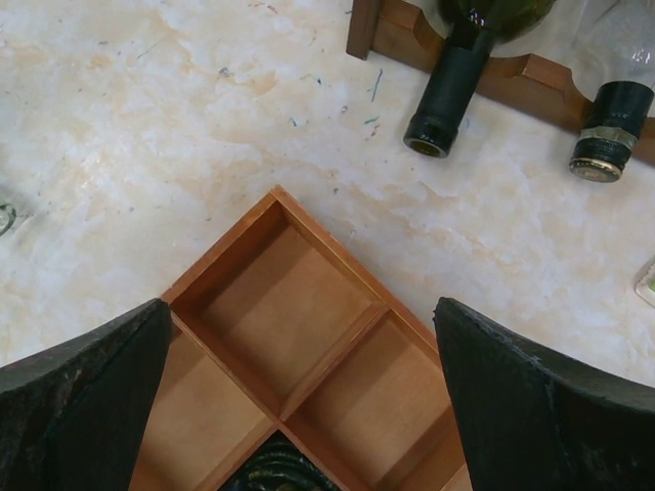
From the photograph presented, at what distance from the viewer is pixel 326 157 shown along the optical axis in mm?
292

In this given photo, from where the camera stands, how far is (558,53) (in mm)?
273

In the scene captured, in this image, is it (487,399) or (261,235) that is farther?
(261,235)

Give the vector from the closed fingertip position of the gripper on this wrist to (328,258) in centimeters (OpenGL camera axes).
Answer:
(0.8, 1.4, -12.6)

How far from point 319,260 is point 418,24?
0.153 m

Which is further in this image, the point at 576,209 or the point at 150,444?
the point at 576,209

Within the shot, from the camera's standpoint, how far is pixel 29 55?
292 millimetres

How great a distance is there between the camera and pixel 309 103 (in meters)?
0.296

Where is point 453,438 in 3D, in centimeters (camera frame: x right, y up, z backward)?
(7.4, -11.3, -25.8)

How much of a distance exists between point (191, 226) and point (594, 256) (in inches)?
10.31

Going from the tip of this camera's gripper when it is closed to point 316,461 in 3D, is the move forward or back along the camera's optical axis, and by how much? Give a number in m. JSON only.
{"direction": "forward", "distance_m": 0.072}

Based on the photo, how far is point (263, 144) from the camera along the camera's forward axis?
291mm

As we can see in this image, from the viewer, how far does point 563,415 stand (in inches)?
3.00

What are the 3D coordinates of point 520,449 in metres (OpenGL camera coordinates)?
(0.040, -0.042, -0.091)

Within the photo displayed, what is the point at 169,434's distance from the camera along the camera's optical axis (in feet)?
0.856

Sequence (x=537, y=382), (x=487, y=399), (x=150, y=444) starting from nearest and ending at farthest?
(x=537, y=382), (x=487, y=399), (x=150, y=444)

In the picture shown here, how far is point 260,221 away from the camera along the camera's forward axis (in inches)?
9.57

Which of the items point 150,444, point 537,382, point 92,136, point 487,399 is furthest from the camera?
point 92,136

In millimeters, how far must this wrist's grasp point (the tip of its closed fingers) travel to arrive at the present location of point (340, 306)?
130

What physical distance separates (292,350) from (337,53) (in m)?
0.200

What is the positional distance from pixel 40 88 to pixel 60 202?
3.17 inches

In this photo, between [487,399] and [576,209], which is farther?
[576,209]

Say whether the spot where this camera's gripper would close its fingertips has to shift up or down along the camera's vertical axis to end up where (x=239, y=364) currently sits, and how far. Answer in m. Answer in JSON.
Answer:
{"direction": "down", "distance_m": 0.048}

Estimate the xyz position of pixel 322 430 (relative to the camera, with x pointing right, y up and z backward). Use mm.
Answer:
(-3, -111, -265)

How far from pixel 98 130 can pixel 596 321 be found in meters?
0.347

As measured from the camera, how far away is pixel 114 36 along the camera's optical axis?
296 millimetres

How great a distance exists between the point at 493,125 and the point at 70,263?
292 mm
